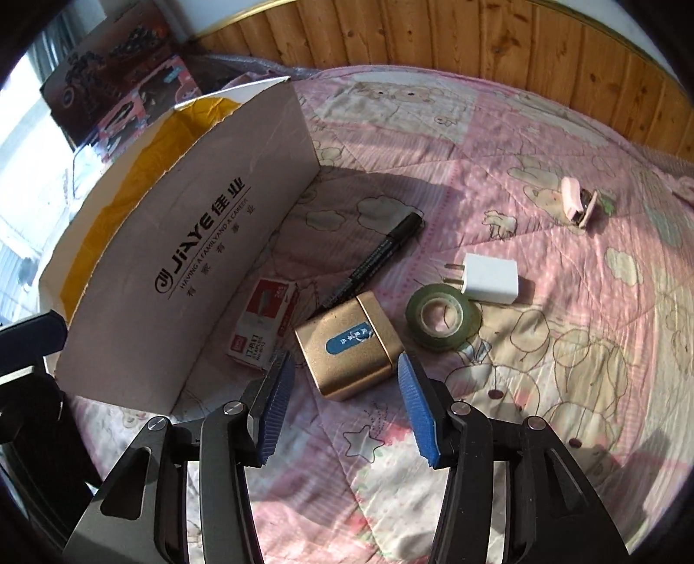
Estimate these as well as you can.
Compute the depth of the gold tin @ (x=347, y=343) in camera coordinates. about 0.144 meters
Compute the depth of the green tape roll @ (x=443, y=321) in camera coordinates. about 0.183 meters
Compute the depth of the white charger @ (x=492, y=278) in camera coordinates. about 0.172 meters
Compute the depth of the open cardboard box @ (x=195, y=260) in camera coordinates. about 0.178 meters
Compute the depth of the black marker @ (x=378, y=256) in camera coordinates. about 0.208 meters
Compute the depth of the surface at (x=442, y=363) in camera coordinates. about 0.168 meters
